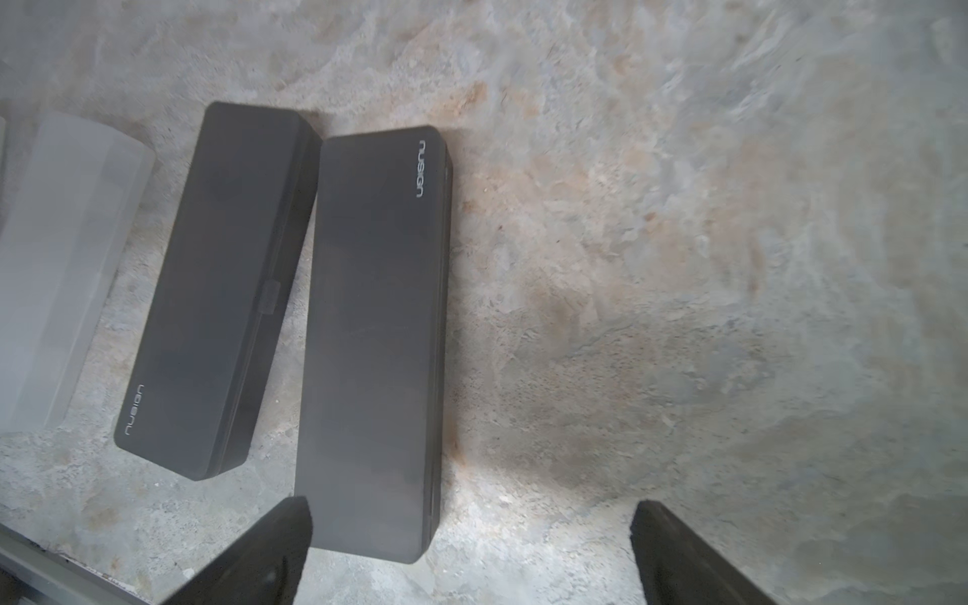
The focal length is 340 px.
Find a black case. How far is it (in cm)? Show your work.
Pixel: (193, 398)
Edges: (160, 272), (285, 307)
Size in the image = √((285 - 160)² + (307 - 272)²) = 130 px
True size ≈ 7.9 cm
Depth = focal length · true size / size in the image = 340 · 7.9 / 130 = 20.7 cm
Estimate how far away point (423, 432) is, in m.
0.162
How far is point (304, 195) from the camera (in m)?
0.207
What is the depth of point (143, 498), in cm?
22.0
